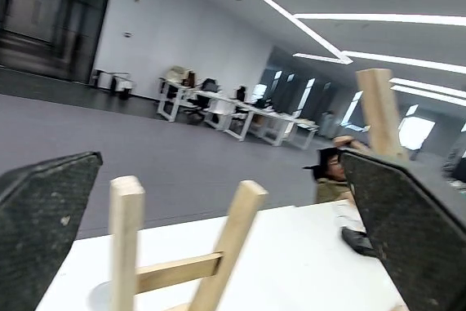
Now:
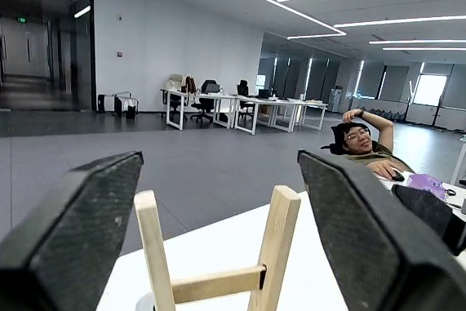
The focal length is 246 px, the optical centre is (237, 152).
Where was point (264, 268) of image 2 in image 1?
moved
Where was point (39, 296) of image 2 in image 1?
on the gripper
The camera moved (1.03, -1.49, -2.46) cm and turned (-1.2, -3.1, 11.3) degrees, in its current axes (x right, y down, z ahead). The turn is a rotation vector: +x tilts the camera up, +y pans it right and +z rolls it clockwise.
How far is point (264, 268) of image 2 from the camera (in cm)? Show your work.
Same point in image 1: it moved, so can't triangulate
Estimated depth ≈ 21.7 cm
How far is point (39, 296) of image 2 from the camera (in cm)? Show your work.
Same point in image 1: it moves with the camera, so can't triangulate
Estimated depth ≈ 5.5 cm
